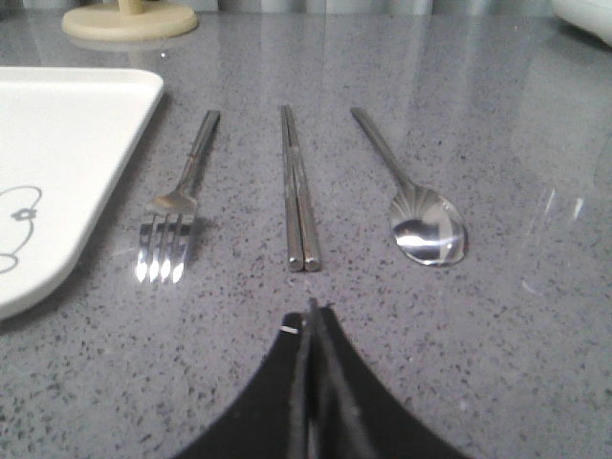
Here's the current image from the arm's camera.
[INFO] estimated depth of the fork at pixel (x=177, y=207) (centimetres): 22
[INFO] farther from lens, the point at (x=177, y=331) or the point at (x=223, y=249): point at (x=223, y=249)
[INFO] the point at (x=201, y=22) distance to camera (centimetres): 58
[INFO] camera-nearest of the point at (x=365, y=424) and the point at (x=520, y=102): point at (x=365, y=424)
[INFO] nearest pick (the point at (x=344, y=262), the point at (x=25, y=320)): point at (x=25, y=320)
[INFO] the point at (x=177, y=331) to the fork at pixel (x=177, y=207) straight line (centimetres): 7
